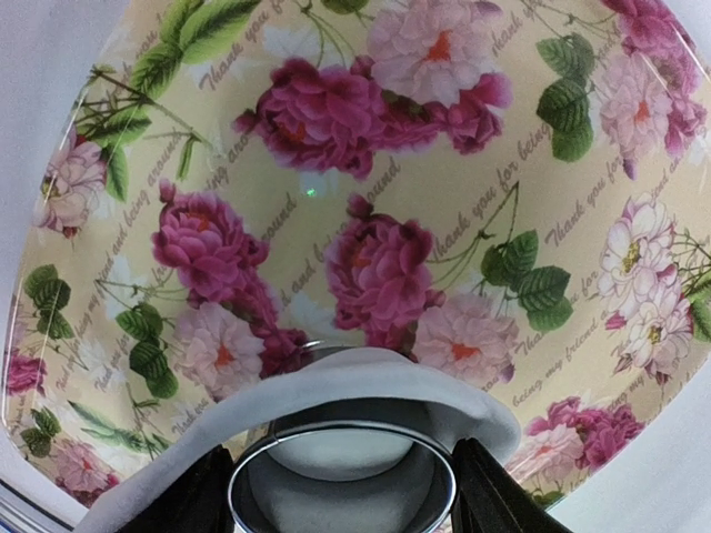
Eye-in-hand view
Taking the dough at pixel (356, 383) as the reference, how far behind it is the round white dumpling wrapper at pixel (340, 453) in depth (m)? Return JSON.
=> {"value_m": 0.024}
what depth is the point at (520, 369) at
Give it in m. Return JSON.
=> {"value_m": 0.112}
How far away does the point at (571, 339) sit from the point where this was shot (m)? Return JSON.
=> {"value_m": 0.109}
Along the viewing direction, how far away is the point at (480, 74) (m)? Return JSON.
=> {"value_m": 0.086}
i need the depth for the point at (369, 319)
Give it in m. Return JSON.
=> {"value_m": 0.107}
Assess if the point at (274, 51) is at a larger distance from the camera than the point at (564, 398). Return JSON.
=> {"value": false}
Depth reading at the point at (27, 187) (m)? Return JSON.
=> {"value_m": 0.100}
